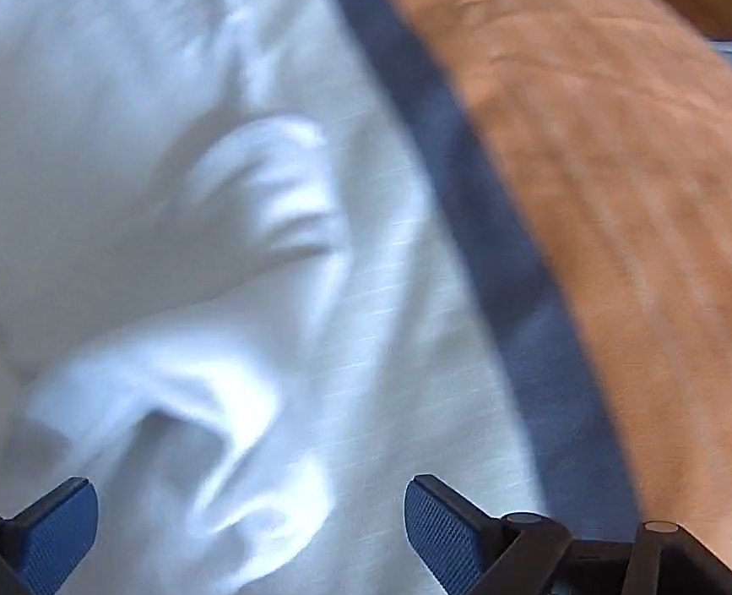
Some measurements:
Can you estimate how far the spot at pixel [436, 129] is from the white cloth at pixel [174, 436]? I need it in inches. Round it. 7 inches
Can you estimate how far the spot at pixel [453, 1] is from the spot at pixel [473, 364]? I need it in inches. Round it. 8 inches
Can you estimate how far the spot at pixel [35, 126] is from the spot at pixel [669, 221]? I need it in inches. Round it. 13 inches
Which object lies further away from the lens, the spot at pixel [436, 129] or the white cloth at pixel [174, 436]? The spot at pixel [436, 129]
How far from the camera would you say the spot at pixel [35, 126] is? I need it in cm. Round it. 31 centimetres
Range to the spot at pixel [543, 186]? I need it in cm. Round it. 25 centimetres
